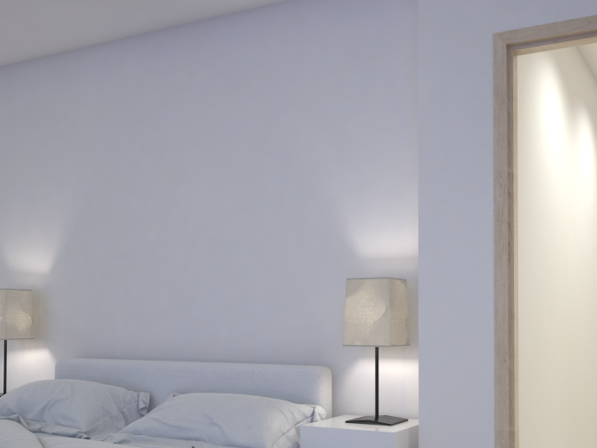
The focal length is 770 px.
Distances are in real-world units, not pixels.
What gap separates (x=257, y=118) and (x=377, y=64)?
2.10 feet

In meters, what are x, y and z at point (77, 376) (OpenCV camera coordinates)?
(-1.13, 0.78, 3.89)

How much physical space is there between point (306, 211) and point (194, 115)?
2.70 ft

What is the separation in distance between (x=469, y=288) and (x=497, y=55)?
0.85 meters

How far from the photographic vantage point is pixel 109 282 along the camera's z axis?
407cm

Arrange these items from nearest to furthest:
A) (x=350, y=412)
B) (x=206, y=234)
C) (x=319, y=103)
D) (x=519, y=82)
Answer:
(x=519, y=82) < (x=350, y=412) < (x=319, y=103) < (x=206, y=234)

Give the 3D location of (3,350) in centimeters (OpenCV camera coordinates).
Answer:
(-170, 73, 443)

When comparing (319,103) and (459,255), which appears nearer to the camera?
(459,255)

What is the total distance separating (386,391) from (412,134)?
110 cm

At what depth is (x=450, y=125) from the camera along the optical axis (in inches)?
114

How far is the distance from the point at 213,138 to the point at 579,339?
2.20 m

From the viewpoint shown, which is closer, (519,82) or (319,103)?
(519,82)

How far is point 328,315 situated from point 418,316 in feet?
2.03

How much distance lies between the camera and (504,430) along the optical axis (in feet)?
8.70

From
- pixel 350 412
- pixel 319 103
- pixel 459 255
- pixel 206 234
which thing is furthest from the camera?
pixel 206 234

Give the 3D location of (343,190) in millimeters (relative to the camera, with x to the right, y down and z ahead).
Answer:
(201, -146, 3432)

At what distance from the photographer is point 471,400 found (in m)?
2.73

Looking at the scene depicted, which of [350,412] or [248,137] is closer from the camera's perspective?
[350,412]

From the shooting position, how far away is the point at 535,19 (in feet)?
9.13

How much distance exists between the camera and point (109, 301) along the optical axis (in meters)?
4.06

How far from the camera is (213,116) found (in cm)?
384

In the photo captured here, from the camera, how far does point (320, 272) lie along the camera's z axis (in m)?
3.44

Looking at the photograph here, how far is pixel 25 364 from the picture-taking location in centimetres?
433
